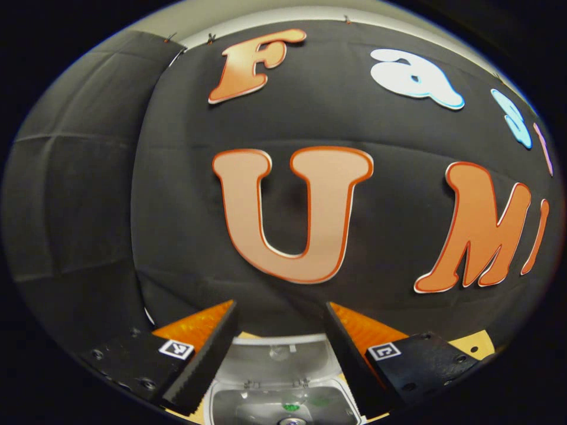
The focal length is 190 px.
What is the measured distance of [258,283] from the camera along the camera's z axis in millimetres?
453

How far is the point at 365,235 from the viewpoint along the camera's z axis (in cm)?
34.5

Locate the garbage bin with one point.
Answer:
(281, 395)

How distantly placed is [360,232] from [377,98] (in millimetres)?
339

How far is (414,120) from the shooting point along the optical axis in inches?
11.20

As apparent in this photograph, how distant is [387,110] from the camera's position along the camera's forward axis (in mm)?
304

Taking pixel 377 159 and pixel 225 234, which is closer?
pixel 377 159

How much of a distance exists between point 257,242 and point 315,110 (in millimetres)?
365

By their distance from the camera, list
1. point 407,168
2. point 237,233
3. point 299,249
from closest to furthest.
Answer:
1. point 407,168
2. point 299,249
3. point 237,233

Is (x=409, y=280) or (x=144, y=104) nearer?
(x=409, y=280)

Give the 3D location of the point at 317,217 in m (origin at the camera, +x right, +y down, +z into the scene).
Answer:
(0.064, 0.011, 0.354)

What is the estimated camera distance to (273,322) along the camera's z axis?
1.508 ft

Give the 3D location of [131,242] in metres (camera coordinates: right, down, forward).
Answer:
(-0.493, 0.108, 0.462)

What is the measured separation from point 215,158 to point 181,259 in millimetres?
330

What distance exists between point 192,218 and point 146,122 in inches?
17.07

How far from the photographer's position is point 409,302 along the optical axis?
0.328 m

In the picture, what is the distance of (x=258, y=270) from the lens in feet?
1.456

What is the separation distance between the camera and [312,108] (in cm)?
35.7
